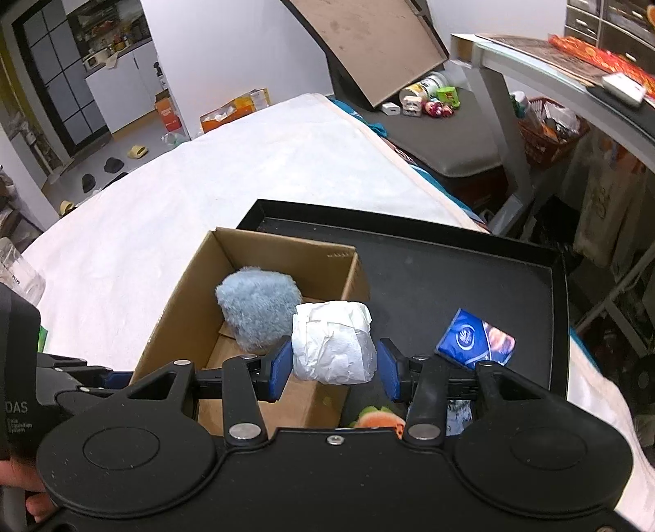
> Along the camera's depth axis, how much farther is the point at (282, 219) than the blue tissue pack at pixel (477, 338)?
15.3 cm
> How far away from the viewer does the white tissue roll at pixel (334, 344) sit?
12.3 cm
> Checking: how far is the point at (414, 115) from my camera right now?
63.1 cm
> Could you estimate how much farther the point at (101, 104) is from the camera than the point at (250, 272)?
142.2 cm
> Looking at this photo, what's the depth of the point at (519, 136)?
40.2 cm
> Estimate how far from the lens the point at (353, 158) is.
48.3 cm
